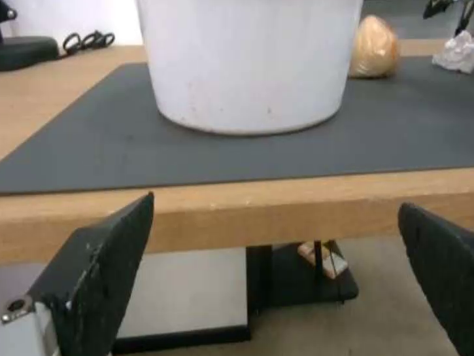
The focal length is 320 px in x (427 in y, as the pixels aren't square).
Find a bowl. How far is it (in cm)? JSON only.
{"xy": [250, 48], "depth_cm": 23.3}
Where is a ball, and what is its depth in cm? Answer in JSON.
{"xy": [375, 46], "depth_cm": 41.4}
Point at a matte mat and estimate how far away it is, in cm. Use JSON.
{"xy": [395, 134], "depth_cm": 28.4}
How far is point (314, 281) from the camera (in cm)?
125.2
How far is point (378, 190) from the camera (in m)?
0.217
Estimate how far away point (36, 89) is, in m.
0.422
